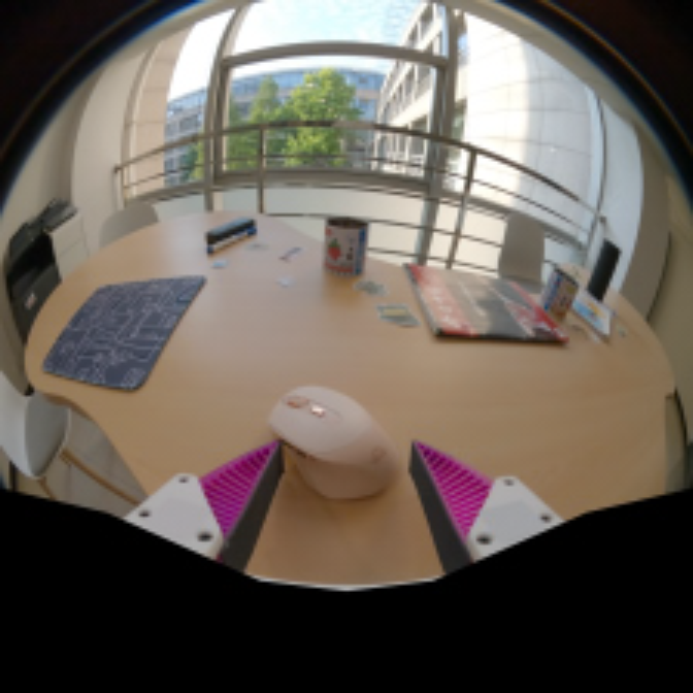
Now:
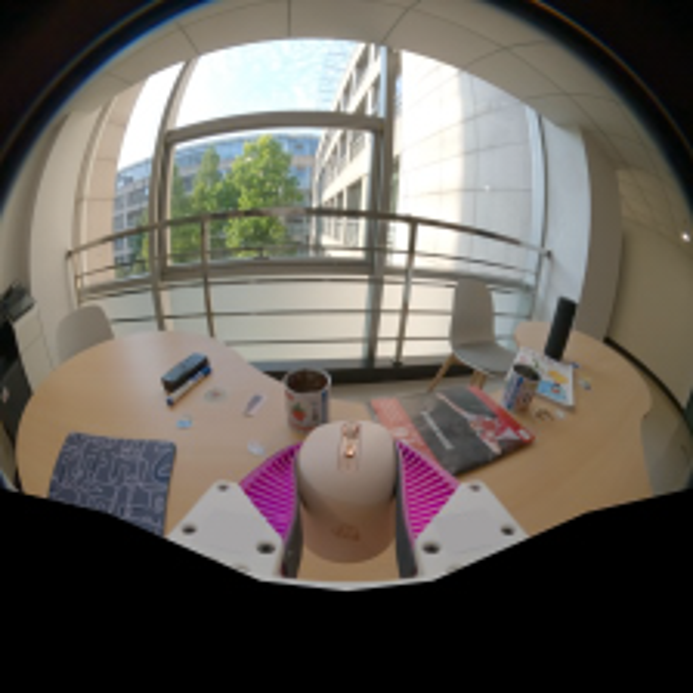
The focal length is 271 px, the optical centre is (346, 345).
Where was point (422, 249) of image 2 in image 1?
[480, 178]
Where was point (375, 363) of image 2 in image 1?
hidden
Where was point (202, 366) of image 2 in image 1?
[248, 226]
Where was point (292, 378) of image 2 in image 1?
[333, 222]
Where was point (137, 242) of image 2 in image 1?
[191, 153]
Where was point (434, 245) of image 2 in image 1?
[493, 178]
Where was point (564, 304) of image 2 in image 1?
[608, 246]
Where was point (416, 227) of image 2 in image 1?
[475, 156]
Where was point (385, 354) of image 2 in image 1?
hidden
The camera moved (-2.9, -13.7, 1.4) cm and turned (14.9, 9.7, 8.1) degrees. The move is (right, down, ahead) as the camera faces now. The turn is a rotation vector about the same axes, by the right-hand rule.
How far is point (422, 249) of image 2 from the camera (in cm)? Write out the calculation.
Same point in image 1: (480, 178)
Lens distortion: too large to triangulate
Depth: about 171.7 cm
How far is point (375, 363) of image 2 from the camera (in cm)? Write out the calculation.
Same point in image 1: hidden, so can't triangulate
Depth: about 200.1 cm
